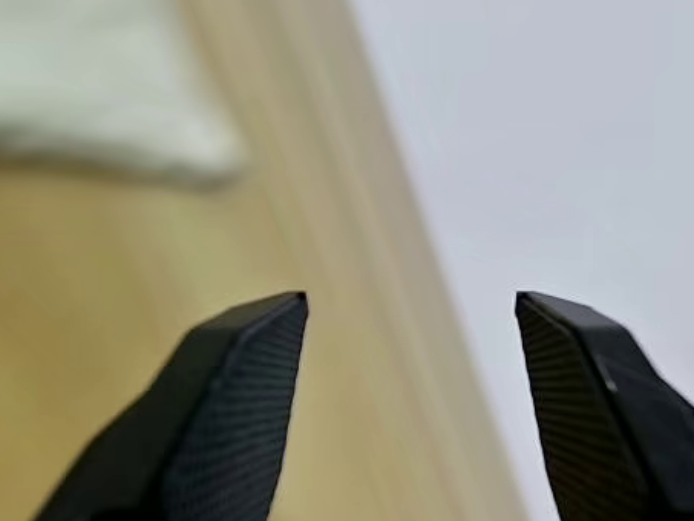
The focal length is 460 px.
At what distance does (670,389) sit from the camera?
6.1 cm

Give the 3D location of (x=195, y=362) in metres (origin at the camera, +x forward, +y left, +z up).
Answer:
(0.068, 0.022, -0.015)

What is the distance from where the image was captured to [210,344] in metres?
0.07

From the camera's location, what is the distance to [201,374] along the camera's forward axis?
65 millimetres

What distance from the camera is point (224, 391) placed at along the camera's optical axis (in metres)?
0.06

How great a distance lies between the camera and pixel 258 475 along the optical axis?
0.236ft

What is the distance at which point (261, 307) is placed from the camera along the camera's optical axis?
8.9 cm

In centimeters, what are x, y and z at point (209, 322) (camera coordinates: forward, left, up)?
(7.9, 2.3, -1.0)

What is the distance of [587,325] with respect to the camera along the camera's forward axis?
0.236 ft

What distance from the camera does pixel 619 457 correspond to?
57mm

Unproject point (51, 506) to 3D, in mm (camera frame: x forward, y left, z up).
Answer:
(54, 33, -28)

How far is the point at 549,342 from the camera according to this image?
77mm
